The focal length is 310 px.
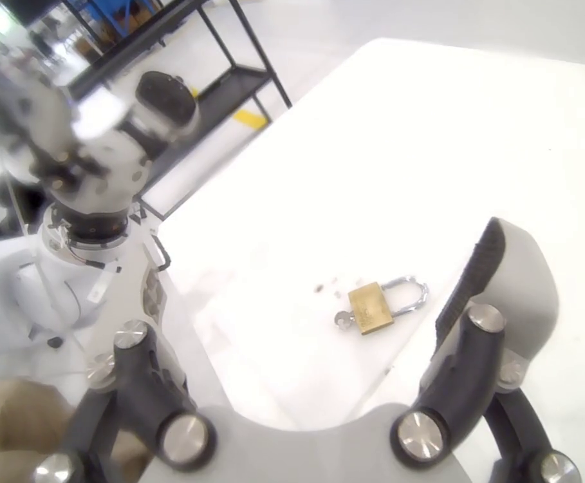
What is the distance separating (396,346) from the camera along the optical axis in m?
0.286

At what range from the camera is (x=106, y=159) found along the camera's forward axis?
0.259 m

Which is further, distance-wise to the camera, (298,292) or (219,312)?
(219,312)

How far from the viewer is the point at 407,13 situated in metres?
1.762

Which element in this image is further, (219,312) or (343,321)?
(219,312)

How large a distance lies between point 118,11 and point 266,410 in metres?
4.001

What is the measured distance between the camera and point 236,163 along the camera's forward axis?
57.6 cm

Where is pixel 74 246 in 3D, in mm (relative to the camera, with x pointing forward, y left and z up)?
(294, 201, -5)

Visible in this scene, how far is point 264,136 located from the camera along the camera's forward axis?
584mm

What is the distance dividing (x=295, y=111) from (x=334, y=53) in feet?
5.446

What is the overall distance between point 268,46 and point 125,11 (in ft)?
5.524

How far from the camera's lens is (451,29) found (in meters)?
1.491

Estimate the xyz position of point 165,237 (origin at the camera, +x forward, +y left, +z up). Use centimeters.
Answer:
(56.0, 22.4, 0.7)

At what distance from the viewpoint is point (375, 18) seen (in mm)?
1897

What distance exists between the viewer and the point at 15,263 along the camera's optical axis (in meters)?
0.306

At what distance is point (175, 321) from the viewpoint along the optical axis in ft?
1.454

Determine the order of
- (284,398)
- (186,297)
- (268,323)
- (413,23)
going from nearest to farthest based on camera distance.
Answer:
(284,398), (268,323), (186,297), (413,23)

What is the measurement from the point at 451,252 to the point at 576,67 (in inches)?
12.09

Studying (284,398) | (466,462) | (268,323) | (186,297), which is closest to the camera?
(466,462)

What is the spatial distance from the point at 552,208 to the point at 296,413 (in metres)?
0.319

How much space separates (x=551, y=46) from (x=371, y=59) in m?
1.178

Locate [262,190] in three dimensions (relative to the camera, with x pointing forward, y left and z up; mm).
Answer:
(498, 47, 82)
